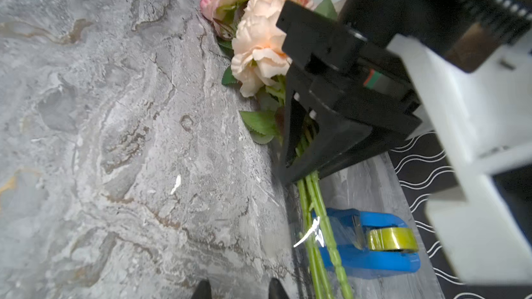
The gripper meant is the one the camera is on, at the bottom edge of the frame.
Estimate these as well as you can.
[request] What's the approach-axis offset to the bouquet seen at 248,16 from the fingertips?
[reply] about 15.5 cm
